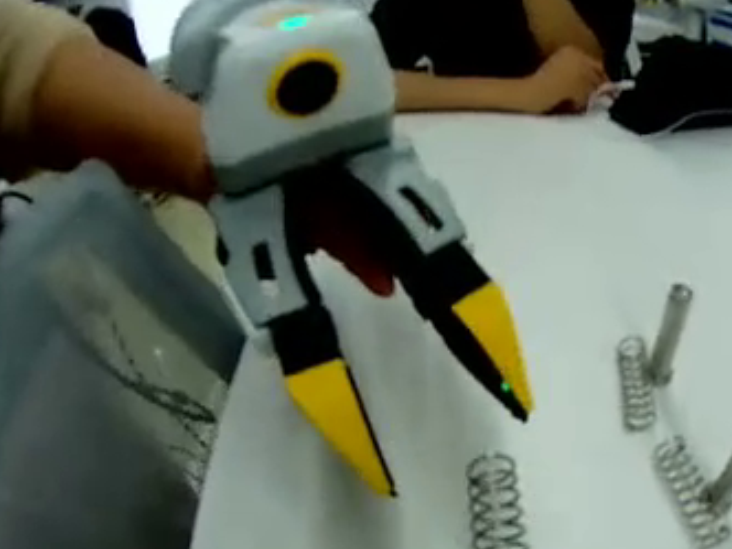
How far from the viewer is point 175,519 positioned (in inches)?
10.65

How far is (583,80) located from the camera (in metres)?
0.519

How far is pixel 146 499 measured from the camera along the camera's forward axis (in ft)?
0.823

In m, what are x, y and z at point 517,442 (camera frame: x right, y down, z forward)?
(0.067, 0.076, 0.192)

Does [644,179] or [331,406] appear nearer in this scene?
[331,406]

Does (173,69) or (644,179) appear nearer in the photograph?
(173,69)

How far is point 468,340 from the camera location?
0.157m

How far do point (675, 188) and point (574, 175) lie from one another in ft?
0.315

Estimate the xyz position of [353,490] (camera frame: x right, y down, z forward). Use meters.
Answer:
(-0.010, 0.096, 0.195)

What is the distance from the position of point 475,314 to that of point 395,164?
0.244ft

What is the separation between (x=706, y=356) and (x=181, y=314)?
0.317 metres

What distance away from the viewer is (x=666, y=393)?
0.618ft

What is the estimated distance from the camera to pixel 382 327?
10.95 inches

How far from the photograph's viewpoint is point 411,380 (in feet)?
0.785

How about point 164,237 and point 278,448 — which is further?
point 164,237

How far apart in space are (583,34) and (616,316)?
1.757 ft

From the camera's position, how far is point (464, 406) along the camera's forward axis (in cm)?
21.6

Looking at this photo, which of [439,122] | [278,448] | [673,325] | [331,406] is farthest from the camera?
[439,122]

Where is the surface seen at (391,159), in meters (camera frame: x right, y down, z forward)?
(0.009, -0.048, 0.193)

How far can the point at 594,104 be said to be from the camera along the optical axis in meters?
0.561

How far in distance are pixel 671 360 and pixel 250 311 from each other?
0.190 metres

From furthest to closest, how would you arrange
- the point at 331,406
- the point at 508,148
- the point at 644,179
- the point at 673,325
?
1. the point at 508,148
2. the point at 644,179
3. the point at 673,325
4. the point at 331,406

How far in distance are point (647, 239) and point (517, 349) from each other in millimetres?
215
